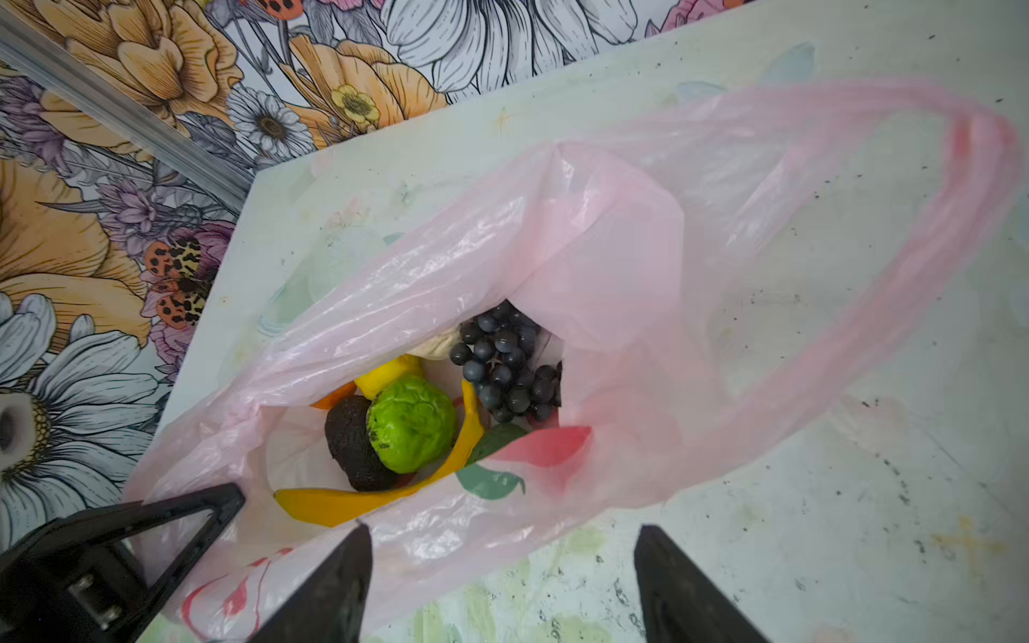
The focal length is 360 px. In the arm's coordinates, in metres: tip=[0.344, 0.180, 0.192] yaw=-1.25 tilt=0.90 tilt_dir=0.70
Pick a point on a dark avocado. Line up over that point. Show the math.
Dark avocado: pixel (351, 441)
Spot straight below the gripper: (613, 504)
Gap right in the picture: about -0.205 m
Gap up in the picture: about 0.041 m
Picture right, in the arm's axes = (cos(yaw), sin(yaw)) = (cos(-1.25), sin(-1.25)) = (0.315, -0.949)
Picture up, in the arm's axes = (-sin(yaw), cos(yaw)) = (0.949, 0.315)
Move = gap right * picture right + gap up * picture up = -0.205 * (0.315, -0.949) + 0.041 * (0.949, 0.315) = (-0.026, 0.207) m
Target = tip + move = (0.344, 0.180) + (-0.026, 0.207) = (0.318, 0.387) m
Length of the move = sqrt((-0.026)^2 + 0.207^2) = 0.209 m
Lined up before moving (within 0.02 m)? 0.209 >= 0.02, so no
